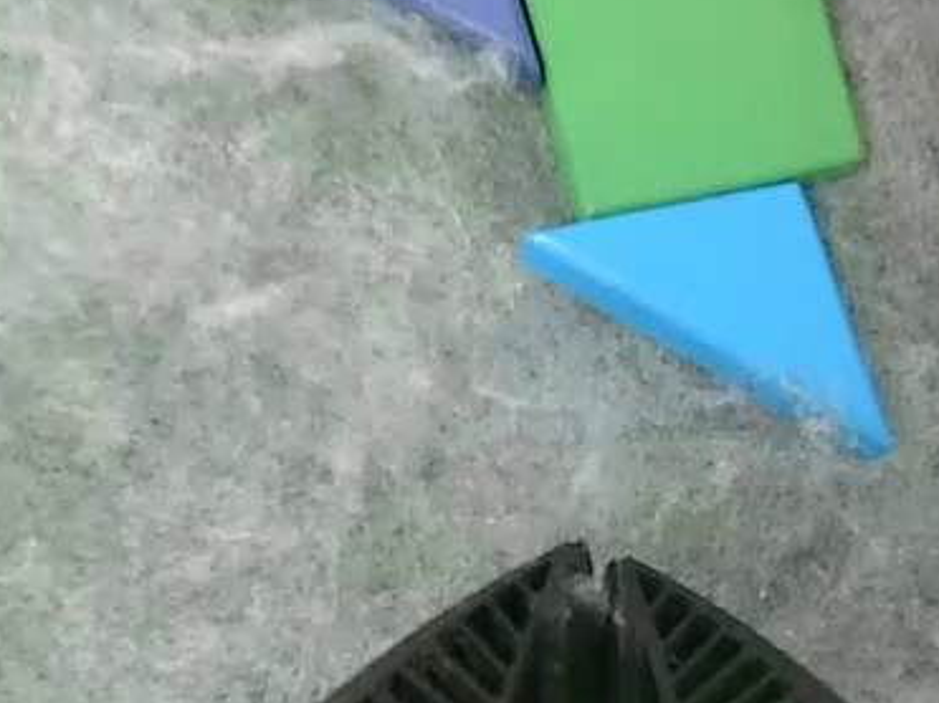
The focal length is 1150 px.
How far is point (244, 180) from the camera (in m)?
0.131
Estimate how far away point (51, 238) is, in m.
0.128
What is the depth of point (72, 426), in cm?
12.6
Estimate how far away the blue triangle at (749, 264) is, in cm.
13.0
